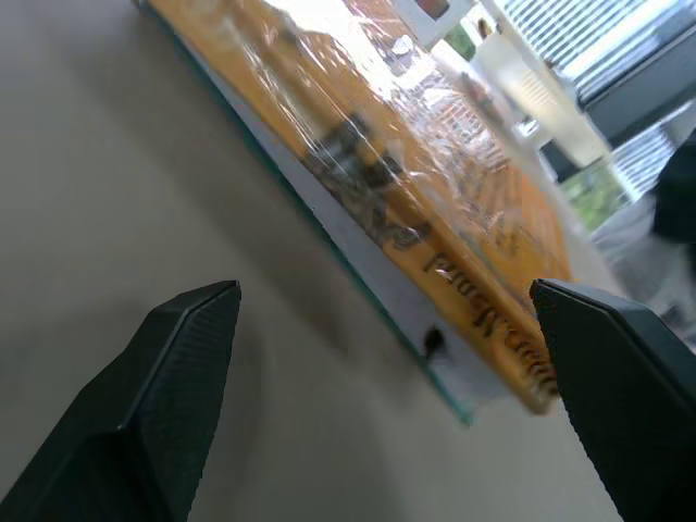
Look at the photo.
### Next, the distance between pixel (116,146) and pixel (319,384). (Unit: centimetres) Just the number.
9.2

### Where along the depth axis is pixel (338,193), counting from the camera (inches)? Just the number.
5.1

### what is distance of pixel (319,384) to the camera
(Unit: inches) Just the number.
5.0

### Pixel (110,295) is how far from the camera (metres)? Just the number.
0.101

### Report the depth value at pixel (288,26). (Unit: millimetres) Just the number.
130

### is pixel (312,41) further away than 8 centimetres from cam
Yes

